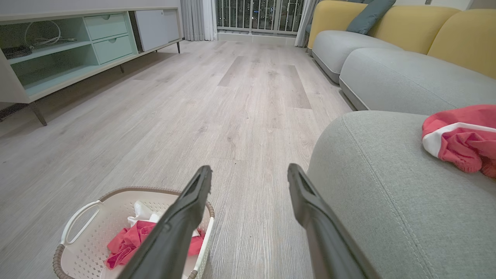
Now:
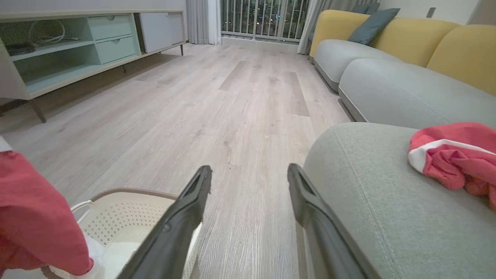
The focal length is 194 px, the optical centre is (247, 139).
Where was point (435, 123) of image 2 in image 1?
[441, 109]
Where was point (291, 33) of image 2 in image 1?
[287, 26]
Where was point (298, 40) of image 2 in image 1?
[295, 33]
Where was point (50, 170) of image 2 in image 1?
[55, 173]
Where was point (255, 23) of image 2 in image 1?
[251, 17]
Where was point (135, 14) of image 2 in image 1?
[131, 13]
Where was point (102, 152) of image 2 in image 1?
[106, 153]
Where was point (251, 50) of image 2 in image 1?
[248, 44]
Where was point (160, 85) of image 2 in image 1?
[159, 83]
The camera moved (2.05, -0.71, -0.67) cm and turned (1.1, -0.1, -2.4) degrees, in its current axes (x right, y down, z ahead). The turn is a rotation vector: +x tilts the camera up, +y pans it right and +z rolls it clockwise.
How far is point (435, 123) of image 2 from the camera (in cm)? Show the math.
Match in image 1: (441, 109)
Lens distortion: too large to triangulate
Estimated depth ~ 65.1 cm
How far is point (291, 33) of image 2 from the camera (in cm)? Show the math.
Match in image 1: (287, 26)
Lens distortion: small
Corrected for the turn = (287, 26) rotated by (-1.1, 0.1, 2.4) degrees = (291, 33)
Disparity in x = 291 - 291 = 0 px, too small to triangulate
Estimated depth ~ 390.8 cm
